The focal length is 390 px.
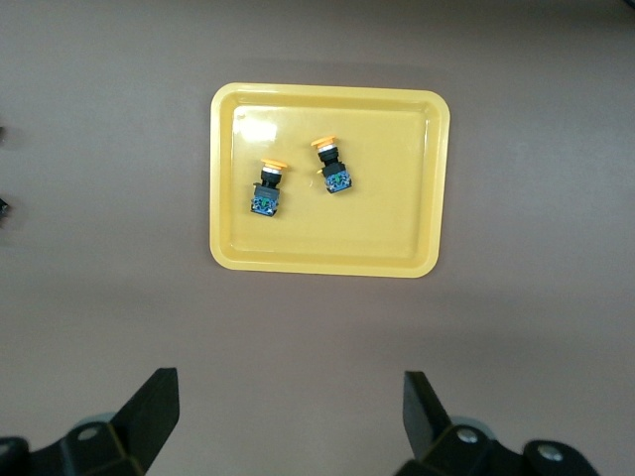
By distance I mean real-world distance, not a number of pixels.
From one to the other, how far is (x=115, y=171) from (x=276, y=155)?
0.246 meters

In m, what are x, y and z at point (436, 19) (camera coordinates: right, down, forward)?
(0.165, -0.313, 0.540)

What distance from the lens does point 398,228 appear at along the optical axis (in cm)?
58.0

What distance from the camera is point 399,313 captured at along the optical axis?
0.591 m

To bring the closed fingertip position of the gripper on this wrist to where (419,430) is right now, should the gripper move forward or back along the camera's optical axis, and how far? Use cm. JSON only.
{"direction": "back", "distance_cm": 3.9}

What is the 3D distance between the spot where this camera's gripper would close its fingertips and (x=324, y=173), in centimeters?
41.0

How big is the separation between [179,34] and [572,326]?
28.94 inches

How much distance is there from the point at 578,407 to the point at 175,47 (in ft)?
2.708

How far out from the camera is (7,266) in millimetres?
597

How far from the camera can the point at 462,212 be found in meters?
0.571

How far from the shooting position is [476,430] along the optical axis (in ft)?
0.347

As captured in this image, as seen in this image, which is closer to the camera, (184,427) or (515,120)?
(515,120)

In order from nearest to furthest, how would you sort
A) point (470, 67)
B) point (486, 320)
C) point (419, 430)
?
1. point (419, 430)
2. point (470, 67)
3. point (486, 320)

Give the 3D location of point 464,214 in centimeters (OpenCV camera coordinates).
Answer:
(21.6, -3.7, 57.2)

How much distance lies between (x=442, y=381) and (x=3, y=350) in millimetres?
704

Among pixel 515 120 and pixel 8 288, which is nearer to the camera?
pixel 515 120

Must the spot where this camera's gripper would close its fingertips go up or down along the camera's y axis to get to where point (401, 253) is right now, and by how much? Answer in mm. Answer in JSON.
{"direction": "up", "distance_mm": 39}

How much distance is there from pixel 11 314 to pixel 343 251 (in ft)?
1.767

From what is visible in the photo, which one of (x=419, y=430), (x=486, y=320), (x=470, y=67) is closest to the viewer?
(x=419, y=430)

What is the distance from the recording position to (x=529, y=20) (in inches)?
21.13

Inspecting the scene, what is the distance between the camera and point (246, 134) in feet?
1.858

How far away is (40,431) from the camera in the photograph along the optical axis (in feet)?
2.063

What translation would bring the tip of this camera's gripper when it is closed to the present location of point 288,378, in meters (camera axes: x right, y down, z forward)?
(-0.040, 0.160, 0.443)

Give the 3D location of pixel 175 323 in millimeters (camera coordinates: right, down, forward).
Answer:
(-228, 133, 602)

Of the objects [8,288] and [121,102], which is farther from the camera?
[8,288]

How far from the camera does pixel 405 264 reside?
0.573m

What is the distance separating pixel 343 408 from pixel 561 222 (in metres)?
0.438
